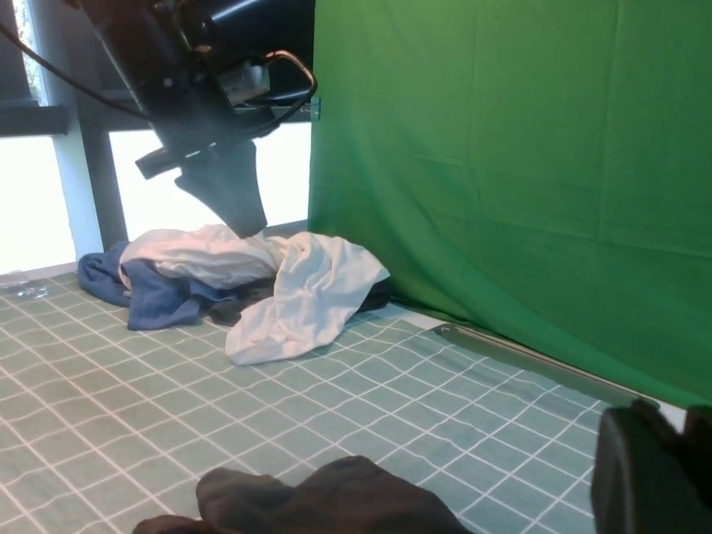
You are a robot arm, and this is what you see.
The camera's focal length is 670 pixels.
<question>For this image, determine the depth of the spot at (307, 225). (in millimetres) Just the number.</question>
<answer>1008</answer>
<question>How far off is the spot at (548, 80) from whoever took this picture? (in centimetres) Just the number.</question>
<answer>66.9</answer>
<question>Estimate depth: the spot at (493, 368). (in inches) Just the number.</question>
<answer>28.9</answer>
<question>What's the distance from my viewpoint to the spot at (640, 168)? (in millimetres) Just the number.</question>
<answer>622</answer>
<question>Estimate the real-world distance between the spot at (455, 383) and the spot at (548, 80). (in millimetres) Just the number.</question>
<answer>325</answer>
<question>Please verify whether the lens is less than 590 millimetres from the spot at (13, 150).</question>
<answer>No.</answer>
